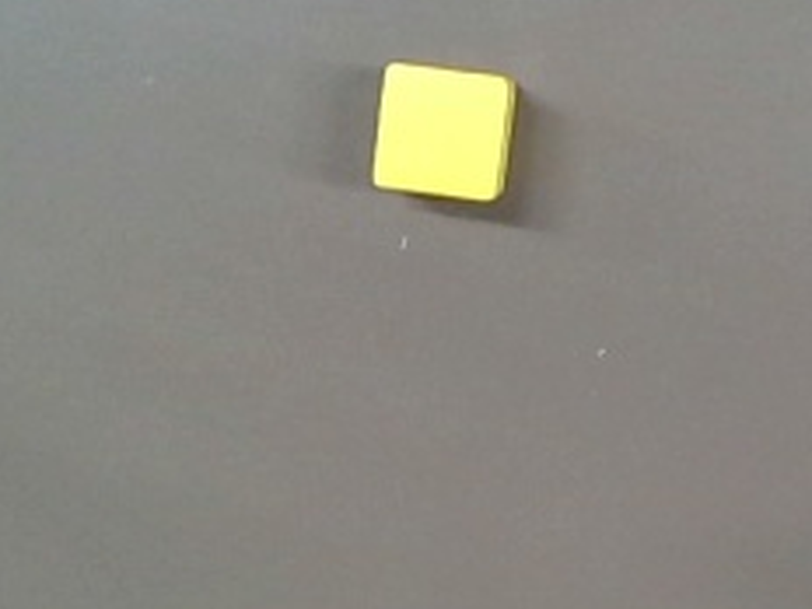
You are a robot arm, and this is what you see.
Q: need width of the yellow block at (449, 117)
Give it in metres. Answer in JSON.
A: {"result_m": 0.053}
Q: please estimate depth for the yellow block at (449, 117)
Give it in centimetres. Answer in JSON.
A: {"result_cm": 53.6}
